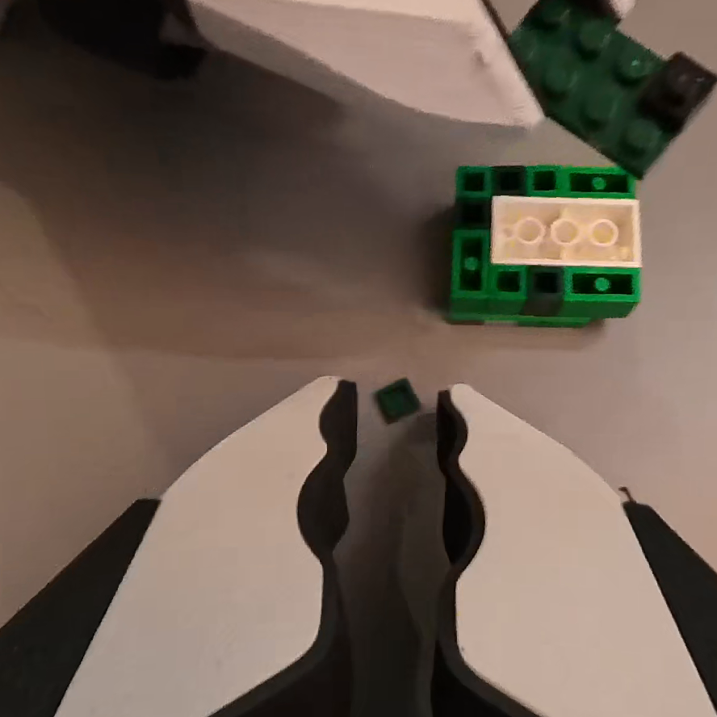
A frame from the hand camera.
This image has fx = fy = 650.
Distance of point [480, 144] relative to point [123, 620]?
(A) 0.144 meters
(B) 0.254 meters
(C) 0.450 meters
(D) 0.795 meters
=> A
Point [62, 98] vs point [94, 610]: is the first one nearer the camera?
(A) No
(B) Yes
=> A
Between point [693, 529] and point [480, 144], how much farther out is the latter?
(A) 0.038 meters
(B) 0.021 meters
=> A
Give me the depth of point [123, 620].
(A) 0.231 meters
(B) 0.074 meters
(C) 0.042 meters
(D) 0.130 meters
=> B
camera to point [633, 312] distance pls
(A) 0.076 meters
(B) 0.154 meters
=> B
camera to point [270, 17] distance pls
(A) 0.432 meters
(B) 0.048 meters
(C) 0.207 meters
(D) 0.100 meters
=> D
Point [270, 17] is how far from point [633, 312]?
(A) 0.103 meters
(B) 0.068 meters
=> A
